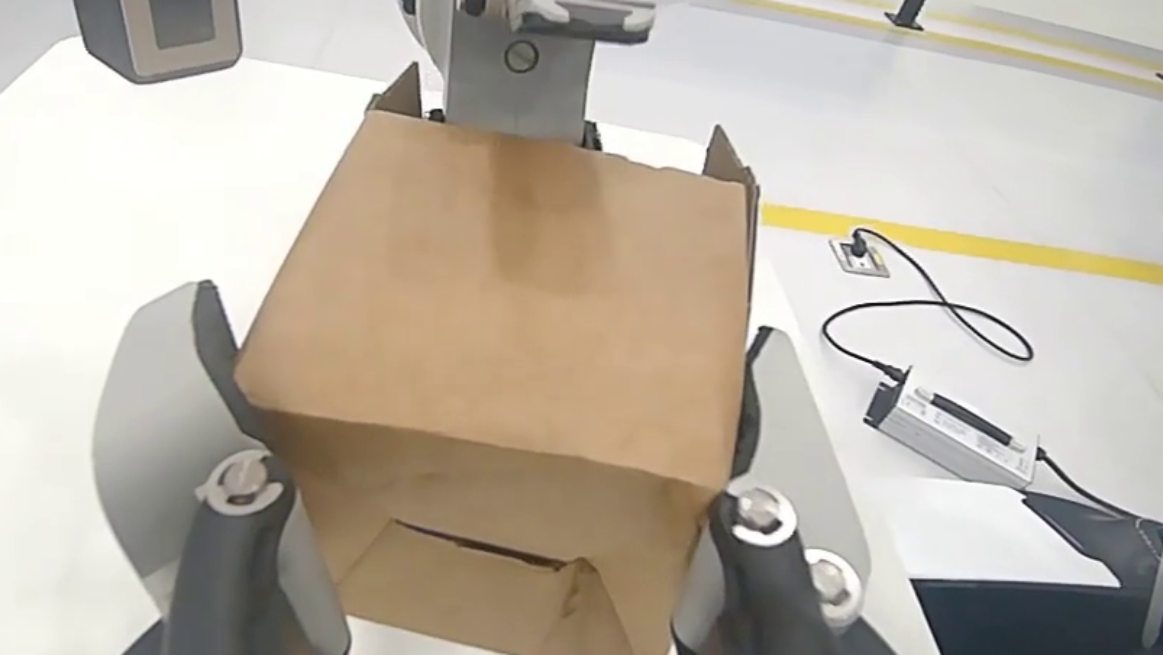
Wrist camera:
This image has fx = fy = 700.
* **width of the carton @ (523,318) (millimetres):** 77
* **the carton @ (523,318) depth value (millimetres):** 115
